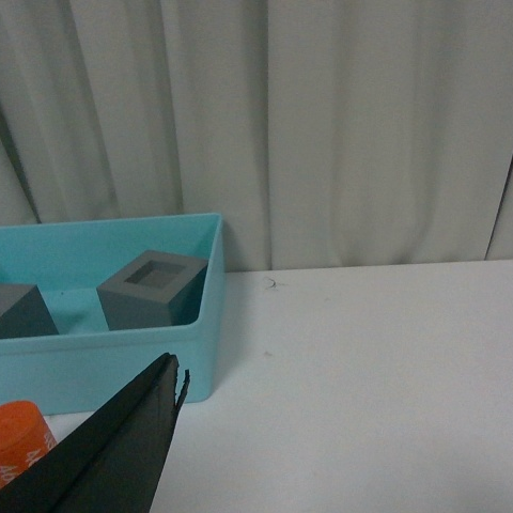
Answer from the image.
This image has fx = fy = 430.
Is it a move to the right to line the TCP up with the orange cylinder seen at 10,445?
Answer: No.
Distance from the jaw tips to the orange cylinder seen at 10,445 along the approach axis? Reply in plain English.
Answer: Only counting the approach direction, the orange cylinder seen at 10,445 is forward of the fingertip plane by 4.3 in.
Up or down, and how much, to bring the fingers in line with the orange cylinder seen at 10,445 in the wrist camera picture? Reply in plain English.
Answer: In the gripper frame, the vertical correction needed to align with the orange cylinder seen at 10,445 is 7.2 in down.
